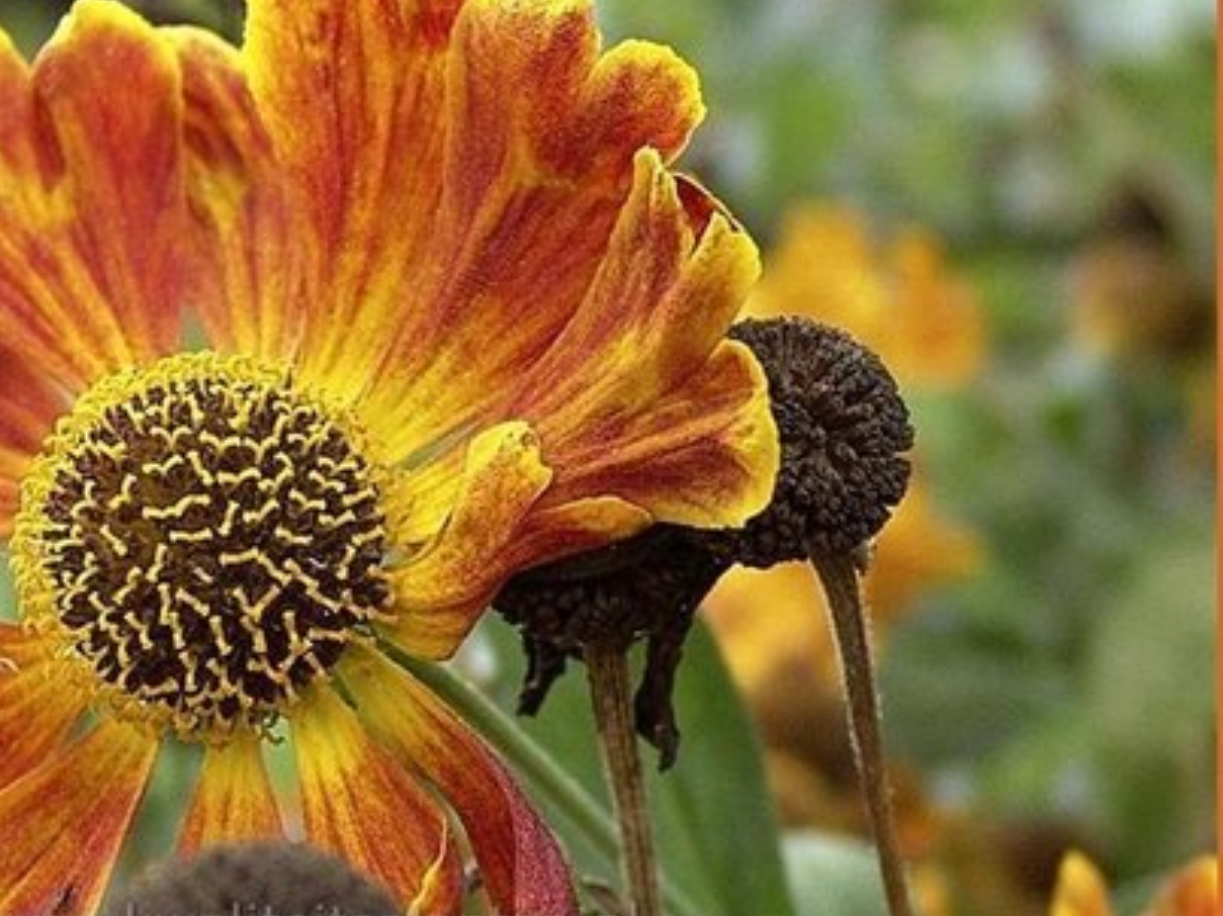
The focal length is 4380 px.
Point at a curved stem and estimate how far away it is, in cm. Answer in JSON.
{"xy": [896, 884], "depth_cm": 20.1}
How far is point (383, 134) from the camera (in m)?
0.203
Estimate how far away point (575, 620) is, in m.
0.190
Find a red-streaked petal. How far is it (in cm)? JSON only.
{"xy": [505, 868], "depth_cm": 19.9}
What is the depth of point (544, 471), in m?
0.188
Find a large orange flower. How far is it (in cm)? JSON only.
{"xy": [198, 489], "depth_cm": 21.2}
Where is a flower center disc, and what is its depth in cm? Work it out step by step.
Pixel: (201, 541)
Edge pixels: (98, 383), (298, 690)
Span in pixels = √((298 - 98)² + (690 - 383)²) = 366 px
Actual span ≈ 1.8 cm
Distance from the camera = focal length × actual span / span in pixels = 4380 × 1.8 / 366 = 21.5 cm
